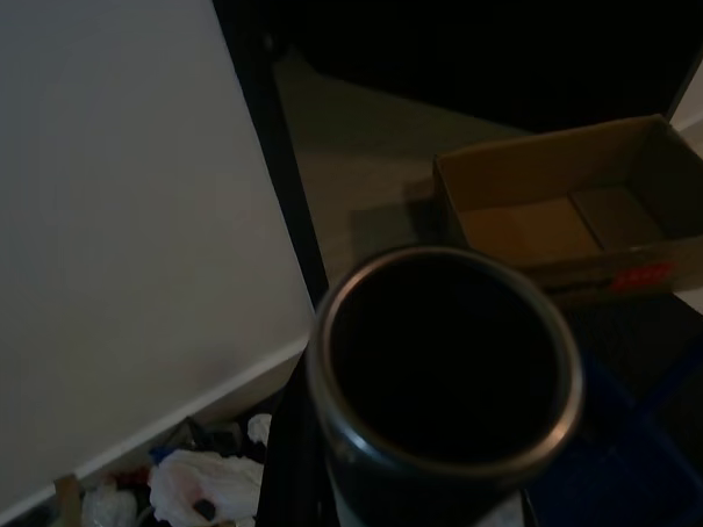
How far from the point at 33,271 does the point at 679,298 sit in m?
0.935

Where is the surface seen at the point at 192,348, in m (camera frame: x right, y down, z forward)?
(-0.199, 0.106, 0.564)

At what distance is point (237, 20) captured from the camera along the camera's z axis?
337 millimetres

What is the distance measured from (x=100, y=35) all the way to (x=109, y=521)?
546 millimetres

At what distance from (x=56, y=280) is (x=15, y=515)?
1.303 ft

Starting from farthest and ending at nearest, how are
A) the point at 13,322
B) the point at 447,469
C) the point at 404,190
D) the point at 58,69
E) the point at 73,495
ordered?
the point at 404,190
the point at 73,495
the point at 13,322
the point at 58,69
the point at 447,469

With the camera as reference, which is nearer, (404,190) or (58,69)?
(58,69)

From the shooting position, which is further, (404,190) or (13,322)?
(404,190)

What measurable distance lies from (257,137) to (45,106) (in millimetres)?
166

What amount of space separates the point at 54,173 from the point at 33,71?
78 mm

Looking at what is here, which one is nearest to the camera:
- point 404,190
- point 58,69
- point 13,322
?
point 58,69

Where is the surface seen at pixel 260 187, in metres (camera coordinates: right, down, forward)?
(-0.092, -0.076, 0.458)

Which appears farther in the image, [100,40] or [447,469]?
[100,40]

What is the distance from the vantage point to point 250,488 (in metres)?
0.571

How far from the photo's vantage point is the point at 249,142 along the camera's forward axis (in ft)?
1.365

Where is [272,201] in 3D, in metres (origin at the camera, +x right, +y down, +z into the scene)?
(-0.083, -0.064, 0.477)

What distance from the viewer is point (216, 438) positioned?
0.657 metres

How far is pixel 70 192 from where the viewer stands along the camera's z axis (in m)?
0.356

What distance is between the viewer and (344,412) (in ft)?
0.207

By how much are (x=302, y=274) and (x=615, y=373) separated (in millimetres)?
522

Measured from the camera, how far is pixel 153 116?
353 mm

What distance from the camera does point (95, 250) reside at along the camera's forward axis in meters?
0.402

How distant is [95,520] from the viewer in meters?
0.543
